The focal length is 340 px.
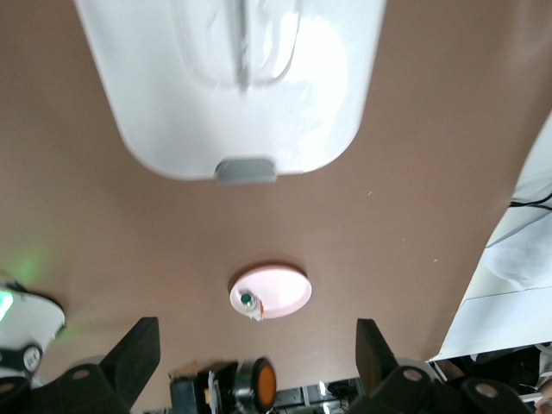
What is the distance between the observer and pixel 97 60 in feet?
0.884

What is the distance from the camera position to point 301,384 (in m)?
1.182

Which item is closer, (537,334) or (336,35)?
(336,35)

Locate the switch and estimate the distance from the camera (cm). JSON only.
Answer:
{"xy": [260, 385], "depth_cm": 30.2}

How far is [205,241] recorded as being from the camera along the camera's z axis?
64.2 centimetres

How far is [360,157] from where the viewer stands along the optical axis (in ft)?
1.815

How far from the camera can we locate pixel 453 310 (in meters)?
0.945

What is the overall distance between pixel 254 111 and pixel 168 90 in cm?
7.9

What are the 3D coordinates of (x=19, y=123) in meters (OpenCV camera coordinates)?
(-0.351, -0.118, 0.449)

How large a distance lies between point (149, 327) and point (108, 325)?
2.545ft

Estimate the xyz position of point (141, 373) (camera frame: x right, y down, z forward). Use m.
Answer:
(-0.055, 0.065, 0.133)

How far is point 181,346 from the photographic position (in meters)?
0.897

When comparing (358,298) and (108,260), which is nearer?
(108,260)

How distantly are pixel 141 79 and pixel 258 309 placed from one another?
60.3 cm

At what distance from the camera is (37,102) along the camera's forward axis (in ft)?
1.419

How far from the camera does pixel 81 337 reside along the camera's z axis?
2.668 feet

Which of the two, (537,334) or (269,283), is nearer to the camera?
(269,283)

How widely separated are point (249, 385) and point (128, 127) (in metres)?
0.258
